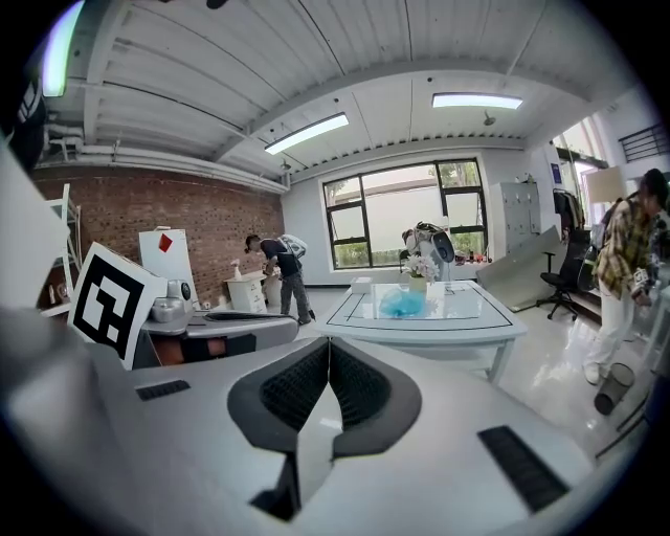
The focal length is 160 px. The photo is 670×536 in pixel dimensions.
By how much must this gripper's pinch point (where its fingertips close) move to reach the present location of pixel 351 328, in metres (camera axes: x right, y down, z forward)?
(0.085, 0.202, 0.470)

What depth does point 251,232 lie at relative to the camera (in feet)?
9.846

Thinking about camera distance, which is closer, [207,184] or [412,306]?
[412,306]

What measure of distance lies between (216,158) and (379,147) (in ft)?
9.694

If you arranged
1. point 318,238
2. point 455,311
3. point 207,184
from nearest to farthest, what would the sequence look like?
point 455,311 → point 207,184 → point 318,238

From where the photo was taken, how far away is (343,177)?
347.3 centimetres

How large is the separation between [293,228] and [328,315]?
3.480m

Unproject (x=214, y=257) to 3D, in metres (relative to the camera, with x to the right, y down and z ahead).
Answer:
(-1.902, -0.074, 2.254)

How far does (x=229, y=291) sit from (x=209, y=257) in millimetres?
649

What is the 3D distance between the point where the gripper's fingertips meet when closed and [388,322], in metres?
0.548

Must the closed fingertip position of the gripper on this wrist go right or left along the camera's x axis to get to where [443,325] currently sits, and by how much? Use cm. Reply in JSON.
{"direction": "right", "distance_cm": 40.6}

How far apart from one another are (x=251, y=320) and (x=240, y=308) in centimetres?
268.2

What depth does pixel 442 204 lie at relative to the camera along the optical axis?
8.985 ft

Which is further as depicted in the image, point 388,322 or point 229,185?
point 229,185

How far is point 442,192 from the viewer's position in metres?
2.693

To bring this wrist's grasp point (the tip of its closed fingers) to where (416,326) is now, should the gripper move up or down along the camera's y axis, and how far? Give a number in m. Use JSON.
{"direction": "down", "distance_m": 0.180}

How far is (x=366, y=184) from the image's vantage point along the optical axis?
3.324 meters

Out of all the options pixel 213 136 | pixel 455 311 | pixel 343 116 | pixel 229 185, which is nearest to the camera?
pixel 455 311

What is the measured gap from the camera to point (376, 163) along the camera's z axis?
2876 mm

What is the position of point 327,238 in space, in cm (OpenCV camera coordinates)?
(-8.4, -54.6, 365.9)

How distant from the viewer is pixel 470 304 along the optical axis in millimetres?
549

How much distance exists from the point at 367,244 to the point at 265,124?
9.516 feet

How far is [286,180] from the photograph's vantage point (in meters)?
3.452

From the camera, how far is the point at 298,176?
3453 mm

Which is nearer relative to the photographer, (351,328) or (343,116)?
(351,328)

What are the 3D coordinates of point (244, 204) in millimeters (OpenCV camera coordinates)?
(-1716, -1134, 2839)

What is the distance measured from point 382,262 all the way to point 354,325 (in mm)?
3086
